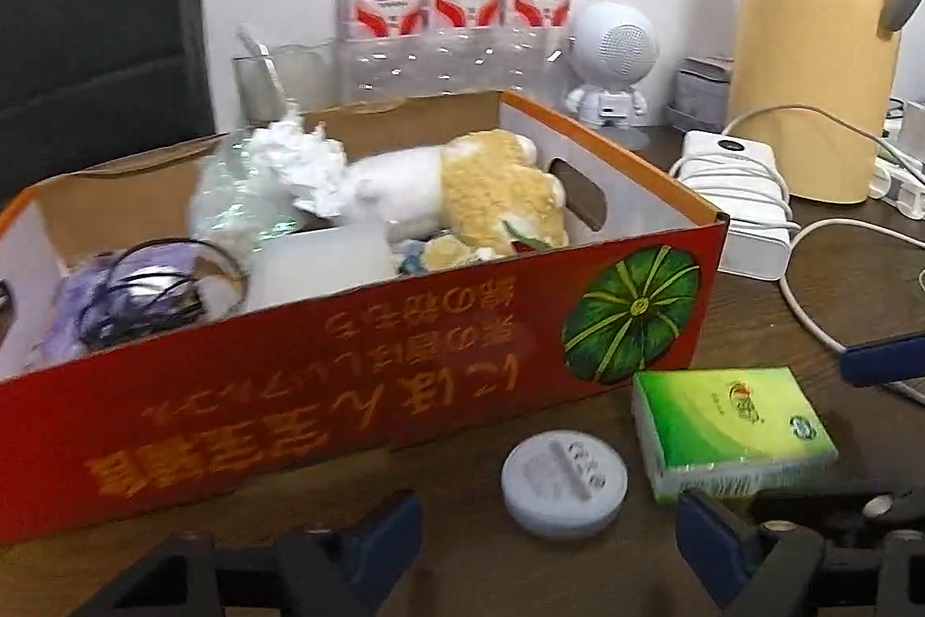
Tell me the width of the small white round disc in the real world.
0.040 metres
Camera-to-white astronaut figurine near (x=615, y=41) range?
0.440 metres
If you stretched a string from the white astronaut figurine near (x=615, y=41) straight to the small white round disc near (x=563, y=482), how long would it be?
0.401 metres
